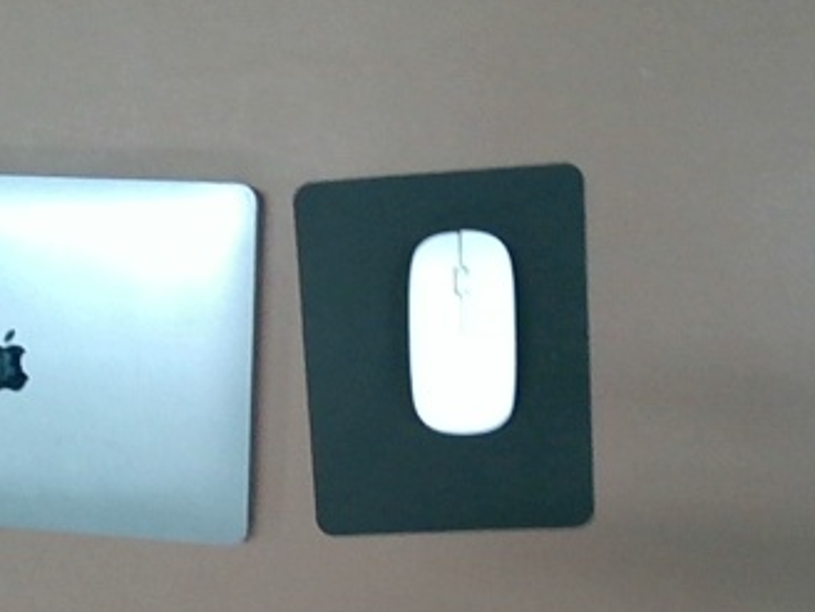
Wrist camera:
The white mouse has a width of 2.3 inches.
In real life, the white mouse is about 4.5 inches long.
The distance from the white mouse at <460, 274> to the silver laptop at <1, 349> is 10.9 inches.
The camera is separated from the silver laptop by 22.6 inches.
